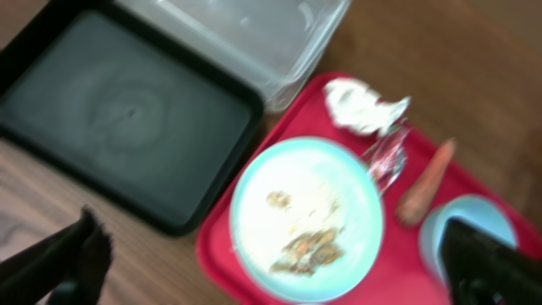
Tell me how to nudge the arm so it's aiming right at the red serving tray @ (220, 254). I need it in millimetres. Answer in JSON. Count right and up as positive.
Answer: {"right_mm": -61, "up_mm": -241}
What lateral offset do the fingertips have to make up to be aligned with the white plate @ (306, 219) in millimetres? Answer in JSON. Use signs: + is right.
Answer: {"right_mm": 36}
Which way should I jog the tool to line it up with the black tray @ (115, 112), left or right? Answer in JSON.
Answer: {"result": "left"}
